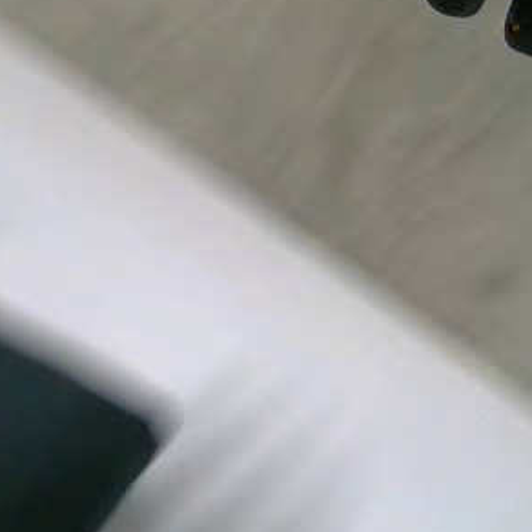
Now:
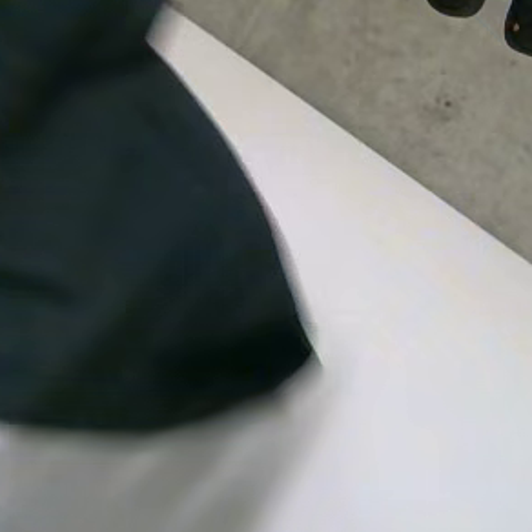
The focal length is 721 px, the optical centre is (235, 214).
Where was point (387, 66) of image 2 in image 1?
[427, 237]
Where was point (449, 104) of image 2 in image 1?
[498, 280]
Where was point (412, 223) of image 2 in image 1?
[464, 420]
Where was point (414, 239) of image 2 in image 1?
[468, 442]
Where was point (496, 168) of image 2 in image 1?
out of view
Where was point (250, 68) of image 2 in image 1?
[279, 237]
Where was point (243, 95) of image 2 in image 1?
[271, 271]
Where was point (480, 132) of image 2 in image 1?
out of view
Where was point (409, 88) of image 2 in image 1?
[452, 261]
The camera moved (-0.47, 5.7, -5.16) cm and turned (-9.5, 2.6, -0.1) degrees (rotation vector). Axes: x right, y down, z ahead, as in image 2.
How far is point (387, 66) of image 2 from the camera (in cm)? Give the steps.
Match in image 1: (427, 237)
Lens distortion: small
Without the rotation = (427, 237) rotated by (9.5, -2.6, 0.1) degrees = (394, 118)
Disparity in y = 118 - 66 = 52 px
Pixels from centre = 118 - 214 = -96 px
Depth = (focal length * move down - pixels from centre * move ahead) / disparity = (721 * 5.7 - (-96) * (-5.16)) / 52 = (4109.7 - 495.36) / 52 = 3614.34 / 52 = 69.5 cm
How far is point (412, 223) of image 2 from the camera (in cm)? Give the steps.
Match in image 1: (464, 420)
Lens distortion: small
Without the rotation = (464, 420) rotated by (9.5, -2.6, 0.1) degrees = (421, 294)
Disparity in y = 294 - 223 = 71 px
Pixels from centre = 294 - 214 = 80 px
Depth = (focal length * move down - pixels from centre * move ahead) / disparity = (721 * 5.7 - 80 * (-5.16)) / 71 = (4109.7 - (-412.8)) / 71 = 4522.5 / 71 = 63.7 cm
